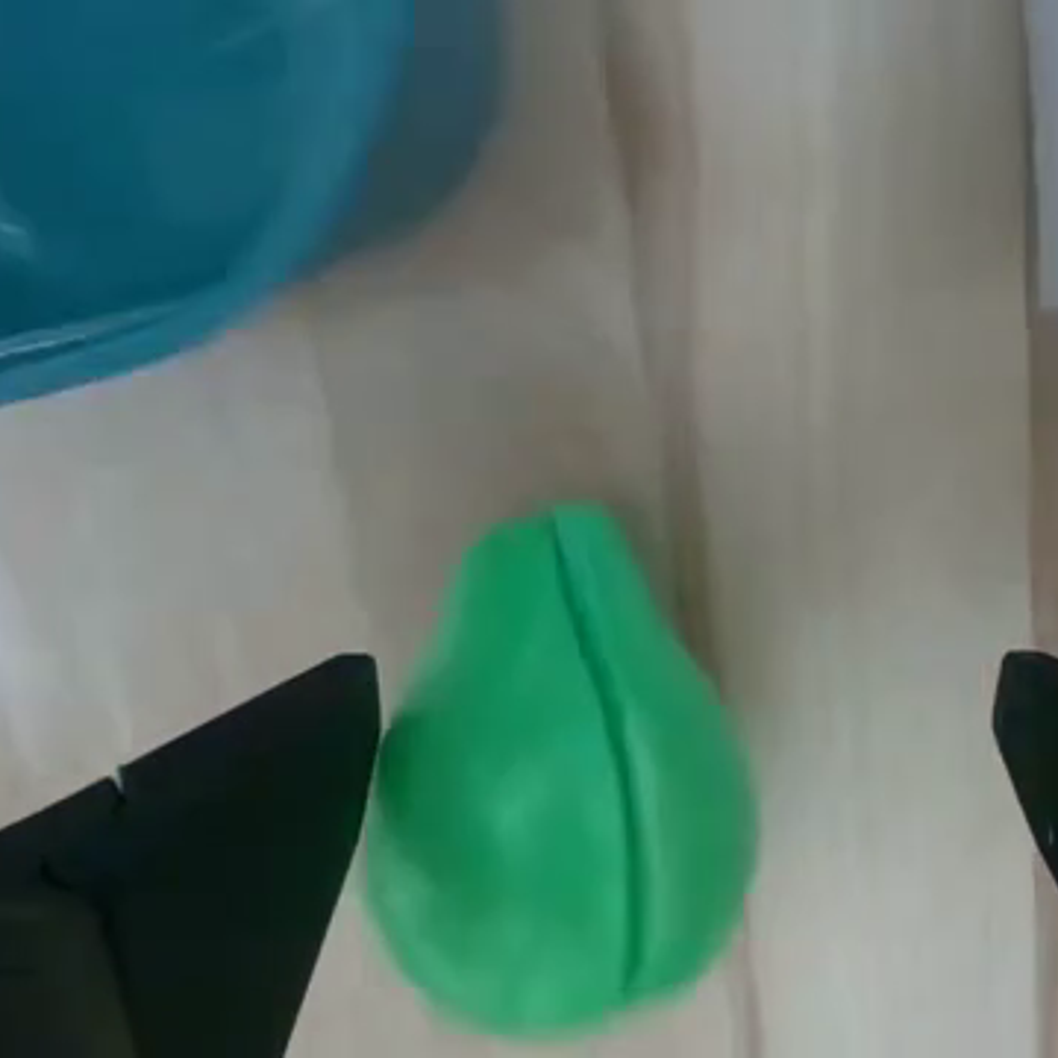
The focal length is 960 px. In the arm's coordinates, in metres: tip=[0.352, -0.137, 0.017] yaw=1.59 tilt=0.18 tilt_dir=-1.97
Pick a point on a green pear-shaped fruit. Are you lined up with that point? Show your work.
Green pear-shaped fruit: pixel (556, 780)
Where the gripper would land: (699, 697)
Error right in the picture ≈ -0.014 m
Error up in the picture ≈ -0.007 m
Picture right, in the arm's axes = (cos(yaw), sin(yaw)) = (cos(1.59), sin(1.59)) = (-0.019, 1.000)
Picture up, in the arm's axes = (-sin(yaw), cos(yaw)) = (-1.000, -0.019)
Move = error right × picture right + error up × picture up = -0.014 × (-0.019, 1.000) + (-0.007) × (-1.000, -0.019) = (0.007, -0.014) m
Goal = tip + move = (0.352, -0.137) + (0.007, -0.014) = (0.359, -0.151) m
Distance to move = √(0.007² + (-0.014)²) = 0.016 m
Lined up (within 0.02 m)? 0.016 < 0.02, so yes
